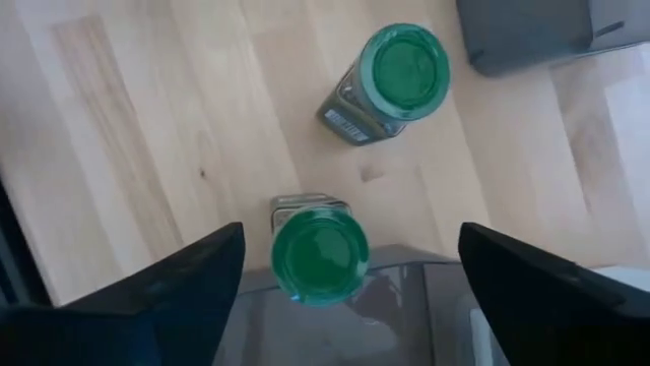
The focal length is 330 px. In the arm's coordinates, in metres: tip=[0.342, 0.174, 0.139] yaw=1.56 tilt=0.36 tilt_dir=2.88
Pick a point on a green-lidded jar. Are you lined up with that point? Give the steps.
Green-lidded jar: at (391, 87)
Where the gripper would land: (344, 227)
Gap right in the image ≈ 0.022 m
Gap up in the image ≈ 0.060 m
Image right, in the arm's axes = (cos(yaw), sin(yaw)) = (cos(1.56), sin(1.56)) = (0.011, 1.000)
Image up, in the arm's axes = (-sin(yaw), cos(yaw)) = (-1.000, 0.011)
Move = gap right · image right + gap up · image up = 0.022 · (0.011, 1.000) + 0.060 · (-1.000, 0.011) = (-0.060, 0.023) m
Goal = tip + move = (0.342, 0.174) + (-0.060, 0.023) = (0.282, 0.197) m
Distance to move = √((-0.060)² + 0.023²) = 0.064 m
Lined up (within 0.02 m)? 0.064 ≥ 0.02, so no
